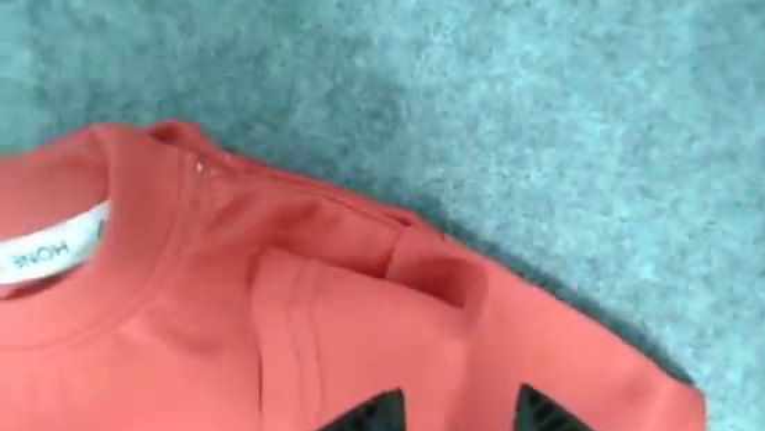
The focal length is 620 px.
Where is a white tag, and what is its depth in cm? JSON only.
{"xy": [38, 255], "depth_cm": 14.6}
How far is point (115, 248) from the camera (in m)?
0.148
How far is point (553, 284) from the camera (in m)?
0.181
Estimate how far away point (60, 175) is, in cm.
14.2
